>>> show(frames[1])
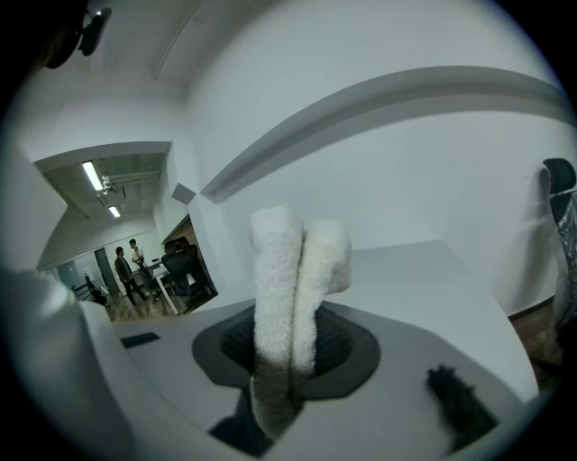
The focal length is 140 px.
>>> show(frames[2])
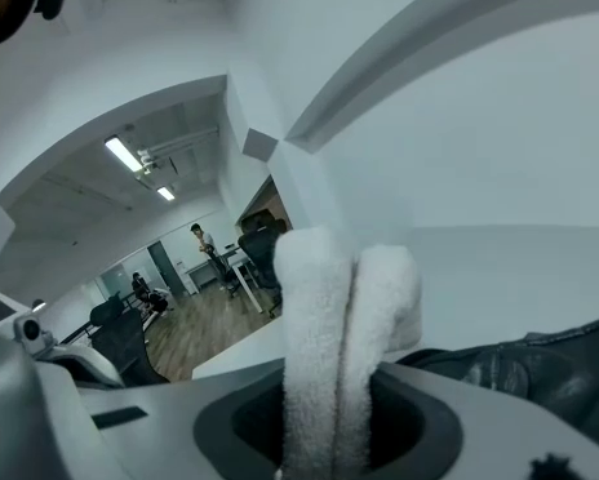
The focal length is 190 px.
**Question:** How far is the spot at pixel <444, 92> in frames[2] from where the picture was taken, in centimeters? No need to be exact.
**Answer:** It's roughly 45 centimeters from the lens.

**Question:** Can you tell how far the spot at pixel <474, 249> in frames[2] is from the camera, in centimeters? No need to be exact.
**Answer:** The camera is 40 centimeters from the spot at pixel <474, 249> in frames[2].

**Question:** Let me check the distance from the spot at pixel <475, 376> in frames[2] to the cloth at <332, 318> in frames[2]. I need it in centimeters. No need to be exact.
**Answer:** Estimated: 16 centimeters.

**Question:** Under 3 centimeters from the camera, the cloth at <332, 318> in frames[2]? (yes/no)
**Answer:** no

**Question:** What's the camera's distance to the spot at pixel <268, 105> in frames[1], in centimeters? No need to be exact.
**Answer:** Roughly 56 centimeters.

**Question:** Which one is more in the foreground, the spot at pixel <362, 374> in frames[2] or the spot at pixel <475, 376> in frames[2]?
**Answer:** It's the spot at pixel <362, 374> in frames[2].

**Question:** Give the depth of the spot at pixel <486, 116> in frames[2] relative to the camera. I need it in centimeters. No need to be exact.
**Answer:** Roughly 38 centimeters.

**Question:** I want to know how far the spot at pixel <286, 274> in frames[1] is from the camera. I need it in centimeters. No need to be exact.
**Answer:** 8 centimeters.

